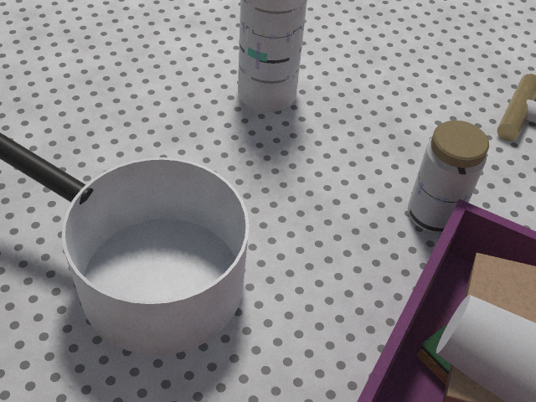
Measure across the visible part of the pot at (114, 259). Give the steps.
Physical size: about 17.0 cm
Edges: (103, 337), (128, 162)
Apparent size = sqrt((128 - 103)^2 + (337 - 162)^2) = 177 px
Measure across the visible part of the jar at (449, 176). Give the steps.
Physical size: about 5.8 cm
Edges: (420, 167), (475, 185)
Apparent size = sqrt((475 - 420)^2 + (185 - 167)^2) = 58 px
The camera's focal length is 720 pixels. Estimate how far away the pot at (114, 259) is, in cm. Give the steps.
Distance = focal length * physical size / apparent size = 720 * 17.0 / 177 = 69.2 cm
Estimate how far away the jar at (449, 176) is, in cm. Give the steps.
Distance = focal length * physical size / apparent size = 720 * 5.8 / 58 = 72.0 cm
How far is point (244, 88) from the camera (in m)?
0.894
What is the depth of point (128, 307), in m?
0.614
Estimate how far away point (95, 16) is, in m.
1.011
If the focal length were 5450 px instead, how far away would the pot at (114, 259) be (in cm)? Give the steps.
Distance = focal length * physical size / apparent size = 5450 * 17.0 / 177 = 523.4 cm
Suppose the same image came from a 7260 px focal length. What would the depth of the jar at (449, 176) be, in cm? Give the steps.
Distance = focal length * physical size / apparent size = 7260 * 5.8 / 58 = 726.0 cm
